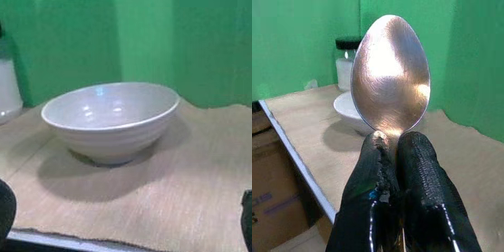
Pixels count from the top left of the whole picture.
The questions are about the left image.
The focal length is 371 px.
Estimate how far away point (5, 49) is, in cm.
57.5
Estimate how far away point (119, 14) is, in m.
0.52
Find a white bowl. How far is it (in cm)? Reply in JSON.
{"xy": [110, 118], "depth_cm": 46.8}
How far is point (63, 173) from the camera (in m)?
0.41
